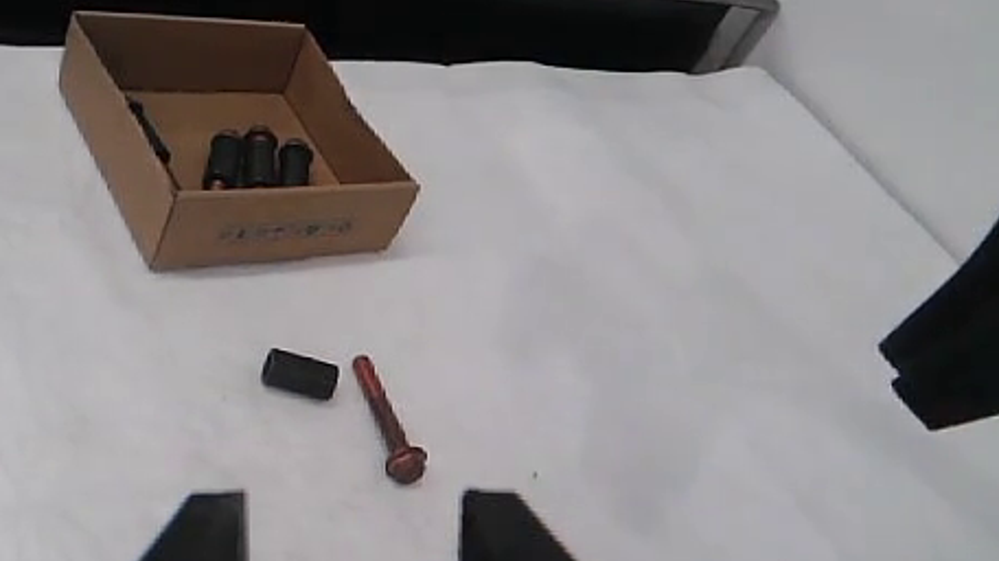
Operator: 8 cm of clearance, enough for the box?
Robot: no
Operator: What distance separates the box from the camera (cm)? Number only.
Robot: 54.2
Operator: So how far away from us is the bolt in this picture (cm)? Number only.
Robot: 50.3
